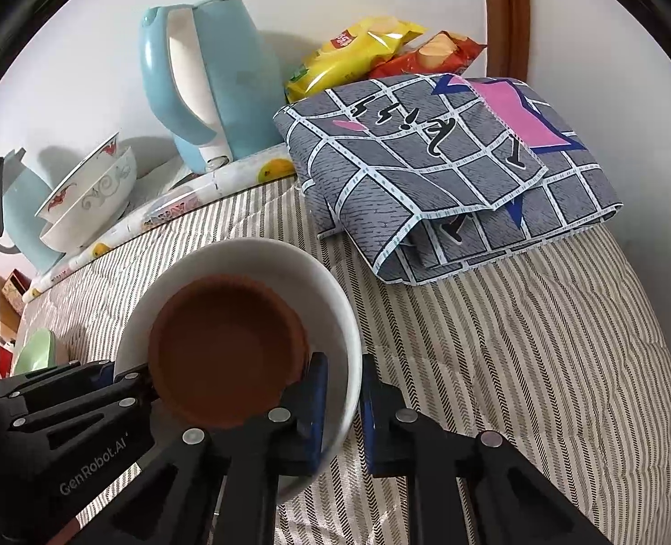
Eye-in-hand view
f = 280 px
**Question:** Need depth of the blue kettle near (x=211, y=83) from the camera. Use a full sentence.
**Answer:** The image puts the blue kettle near (x=211, y=83) at a depth of 19.9 cm.

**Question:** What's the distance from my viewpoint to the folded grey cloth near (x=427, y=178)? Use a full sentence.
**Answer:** The camera is separated from the folded grey cloth near (x=427, y=178) by 15.9 cm.

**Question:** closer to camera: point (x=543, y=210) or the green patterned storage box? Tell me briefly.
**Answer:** I don't see a green patterned storage box.

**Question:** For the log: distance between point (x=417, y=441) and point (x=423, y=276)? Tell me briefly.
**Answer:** The straight-line distance between point (x=417, y=441) and point (x=423, y=276) is 11.6 cm.

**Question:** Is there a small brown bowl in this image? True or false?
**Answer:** True

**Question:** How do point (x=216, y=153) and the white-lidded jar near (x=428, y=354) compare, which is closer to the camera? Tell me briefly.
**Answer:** I don't see any white-lidded jar in this image.

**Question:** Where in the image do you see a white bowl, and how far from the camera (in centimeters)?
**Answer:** (x=247, y=259), 13.3 cm

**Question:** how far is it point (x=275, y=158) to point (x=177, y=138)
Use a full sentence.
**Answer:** The vector from point (x=275, y=158) to point (x=177, y=138) has a length of 13.4 cm.

